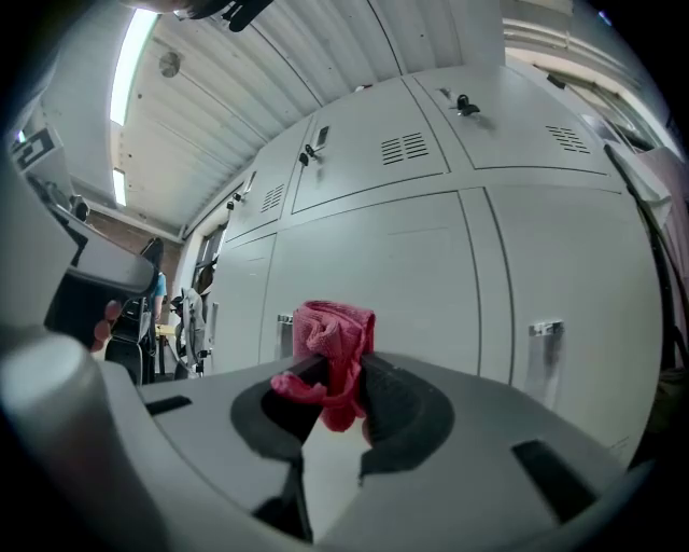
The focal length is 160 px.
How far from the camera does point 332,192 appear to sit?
0.245 m

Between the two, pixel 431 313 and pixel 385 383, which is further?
pixel 431 313

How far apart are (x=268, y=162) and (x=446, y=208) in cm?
52.9

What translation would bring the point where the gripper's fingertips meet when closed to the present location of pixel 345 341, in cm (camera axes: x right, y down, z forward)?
(0.7, -1.0, -0.9)

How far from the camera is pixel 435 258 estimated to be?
149 mm

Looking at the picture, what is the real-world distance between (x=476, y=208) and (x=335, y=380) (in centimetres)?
20.5

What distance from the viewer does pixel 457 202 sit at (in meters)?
0.150

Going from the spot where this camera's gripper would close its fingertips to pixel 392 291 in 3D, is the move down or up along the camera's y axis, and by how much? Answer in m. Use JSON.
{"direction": "up", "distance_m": 0.034}

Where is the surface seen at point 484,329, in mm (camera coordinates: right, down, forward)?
(122, 49, 112)

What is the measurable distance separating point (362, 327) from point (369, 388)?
0.129 feet

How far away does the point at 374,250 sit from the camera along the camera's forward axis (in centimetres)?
18.4

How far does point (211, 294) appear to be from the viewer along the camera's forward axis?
0.383 metres

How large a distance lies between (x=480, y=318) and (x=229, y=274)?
463 mm

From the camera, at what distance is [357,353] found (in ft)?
0.316

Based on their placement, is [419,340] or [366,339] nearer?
[366,339]

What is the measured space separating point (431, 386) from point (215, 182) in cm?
289.6

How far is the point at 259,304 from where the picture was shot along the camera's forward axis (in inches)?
10.21

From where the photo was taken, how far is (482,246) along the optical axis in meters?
0.129

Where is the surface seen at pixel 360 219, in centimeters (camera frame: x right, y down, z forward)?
(1.9, -7.0, 20.4)

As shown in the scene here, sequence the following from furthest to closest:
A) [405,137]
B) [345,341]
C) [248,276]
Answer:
[248,276] > [405,137] > [345,341]

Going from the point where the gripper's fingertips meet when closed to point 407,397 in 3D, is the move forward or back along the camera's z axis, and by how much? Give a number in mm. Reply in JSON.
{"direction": "back", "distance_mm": 46}

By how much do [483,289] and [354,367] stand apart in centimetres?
13.0

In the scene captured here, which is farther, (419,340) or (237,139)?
(237,139)

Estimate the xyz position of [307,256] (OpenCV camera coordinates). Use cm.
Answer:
(-5.5, -2.5, 23.2)

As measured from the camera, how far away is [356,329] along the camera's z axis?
0.102 m

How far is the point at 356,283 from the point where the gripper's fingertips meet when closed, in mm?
90

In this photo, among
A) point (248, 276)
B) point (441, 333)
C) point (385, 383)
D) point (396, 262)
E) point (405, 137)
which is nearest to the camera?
point (385, 383)
